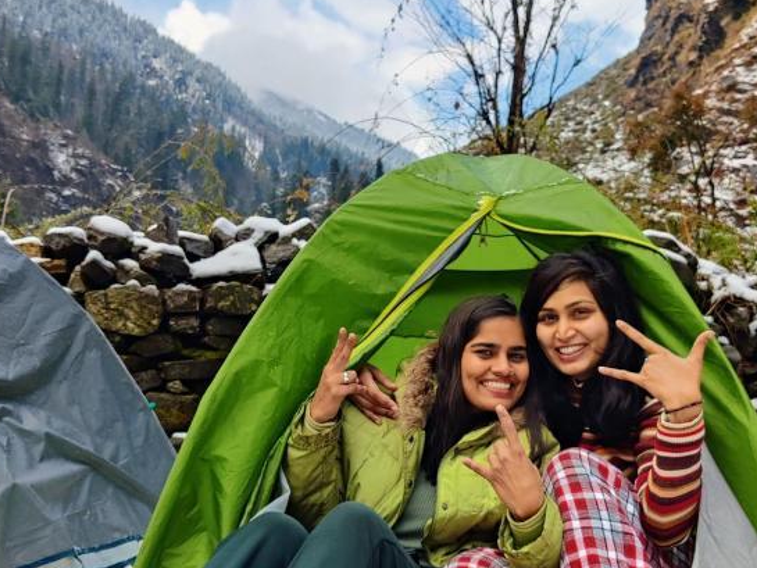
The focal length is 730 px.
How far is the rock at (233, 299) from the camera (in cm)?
443.4
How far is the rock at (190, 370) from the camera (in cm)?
439.5
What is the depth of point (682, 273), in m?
4.336
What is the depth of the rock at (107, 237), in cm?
436.7
